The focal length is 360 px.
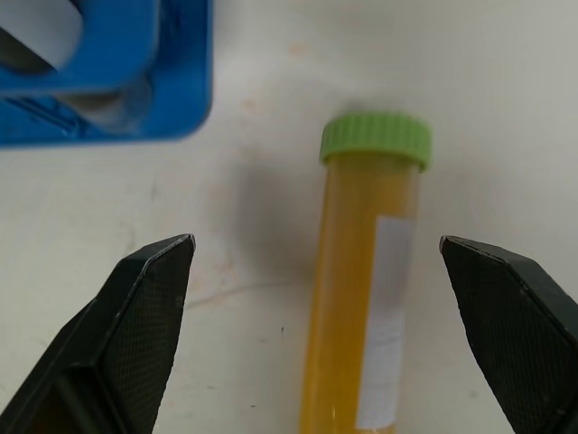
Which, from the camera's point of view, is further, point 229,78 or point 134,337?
point 229,78

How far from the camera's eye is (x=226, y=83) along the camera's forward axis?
0.466 feet

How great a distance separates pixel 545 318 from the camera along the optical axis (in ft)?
0.20

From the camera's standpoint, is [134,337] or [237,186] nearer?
[134,337]

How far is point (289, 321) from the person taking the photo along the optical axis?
0.13 meters

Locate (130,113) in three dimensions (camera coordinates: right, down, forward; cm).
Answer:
(-5.5, -3.7, 12.7)

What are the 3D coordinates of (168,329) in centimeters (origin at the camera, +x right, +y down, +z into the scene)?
(-2.6, 2.5, 8.0)

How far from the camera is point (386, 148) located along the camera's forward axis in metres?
0.11

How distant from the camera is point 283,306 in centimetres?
13.0

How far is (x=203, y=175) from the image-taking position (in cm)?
13.9

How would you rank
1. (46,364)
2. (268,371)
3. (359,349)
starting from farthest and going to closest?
1. (268,371)
2. (359,349)
3. (46,364)

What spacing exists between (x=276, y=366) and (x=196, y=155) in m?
0.09

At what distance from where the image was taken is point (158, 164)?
141mm

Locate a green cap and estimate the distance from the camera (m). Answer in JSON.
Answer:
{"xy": [377, 138], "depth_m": 0.107}

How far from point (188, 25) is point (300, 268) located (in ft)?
0.34

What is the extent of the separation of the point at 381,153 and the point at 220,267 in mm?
70

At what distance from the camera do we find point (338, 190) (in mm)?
112

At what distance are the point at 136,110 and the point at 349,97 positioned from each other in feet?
0.26
